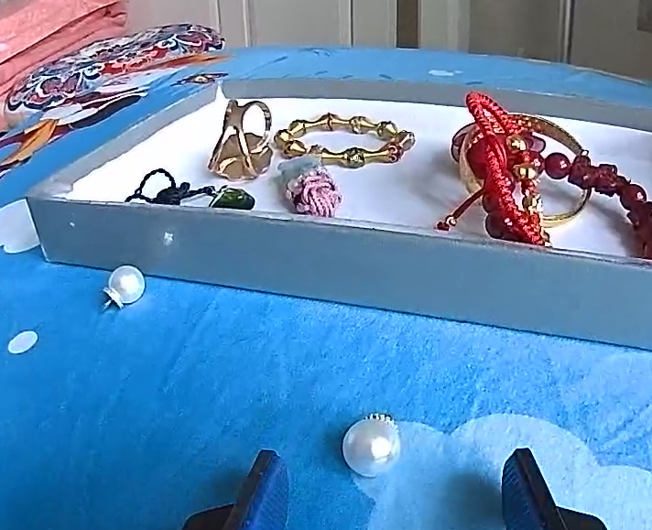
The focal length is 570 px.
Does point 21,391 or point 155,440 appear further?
point 21,391

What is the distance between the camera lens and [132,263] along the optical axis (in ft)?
0.70

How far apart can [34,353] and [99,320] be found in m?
0.03

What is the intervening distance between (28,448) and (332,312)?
4.15 inches

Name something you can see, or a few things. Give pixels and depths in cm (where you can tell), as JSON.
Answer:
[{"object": "gold bamboo-link bracelet", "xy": [346, 141]}, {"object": "dark red bead bracelet", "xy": [643, 215]}, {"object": "pink knotted charm", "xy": [316, 193], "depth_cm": 22.6}, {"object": "gold ring", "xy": [241, 141]}, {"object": "gold bangle", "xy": [561, 182]}, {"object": "red cord bracelet", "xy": [506, 155]}]

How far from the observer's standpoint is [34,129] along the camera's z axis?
17.14 inches

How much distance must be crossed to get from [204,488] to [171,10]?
3.982 feet

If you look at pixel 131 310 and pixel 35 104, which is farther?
pixel 35 104

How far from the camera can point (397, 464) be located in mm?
130

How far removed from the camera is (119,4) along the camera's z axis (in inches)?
46.37

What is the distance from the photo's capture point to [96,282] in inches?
8.48

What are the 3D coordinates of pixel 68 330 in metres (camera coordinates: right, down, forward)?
(-0.095, 0.022, 0.191)

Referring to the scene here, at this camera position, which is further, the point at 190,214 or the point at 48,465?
the point at 190,214

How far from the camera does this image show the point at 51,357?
178 millimetres

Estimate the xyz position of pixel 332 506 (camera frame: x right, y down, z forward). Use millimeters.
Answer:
(1, 55, 121)

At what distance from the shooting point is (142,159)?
0.939ft

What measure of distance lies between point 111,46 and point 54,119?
0.51 metres

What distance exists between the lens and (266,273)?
19.0 centimetres
